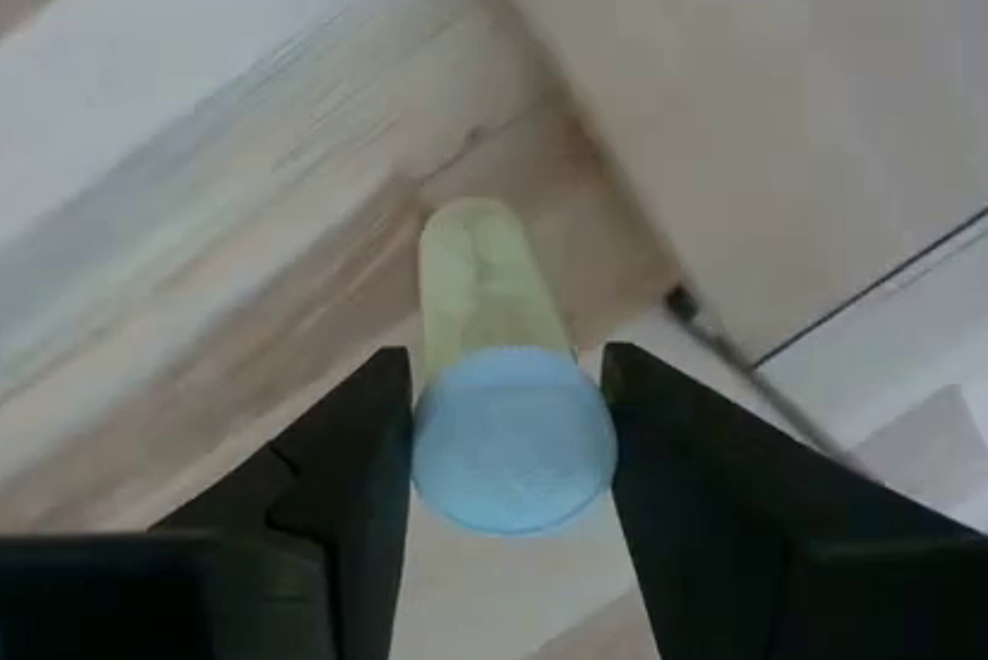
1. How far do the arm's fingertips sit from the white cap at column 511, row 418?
~1.7 cm
